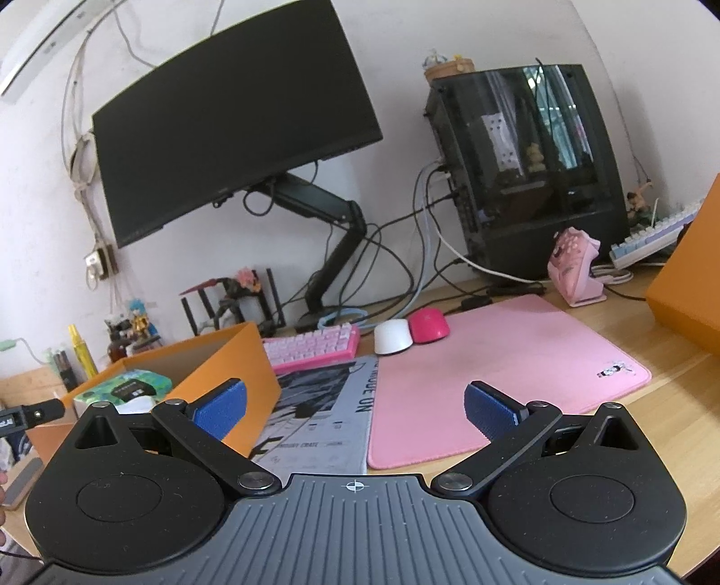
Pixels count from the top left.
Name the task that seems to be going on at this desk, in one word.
Tidying
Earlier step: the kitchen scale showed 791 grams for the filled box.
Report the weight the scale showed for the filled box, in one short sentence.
The scale showed 791 grams.
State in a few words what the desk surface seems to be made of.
Light-coloured wood
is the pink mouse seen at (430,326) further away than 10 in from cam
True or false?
true
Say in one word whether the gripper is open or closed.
Open
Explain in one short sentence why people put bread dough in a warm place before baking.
Warmth helps the yeast make the dough rise.
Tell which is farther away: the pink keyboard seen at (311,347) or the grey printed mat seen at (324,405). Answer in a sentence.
The pink keyboard is the more distant one.
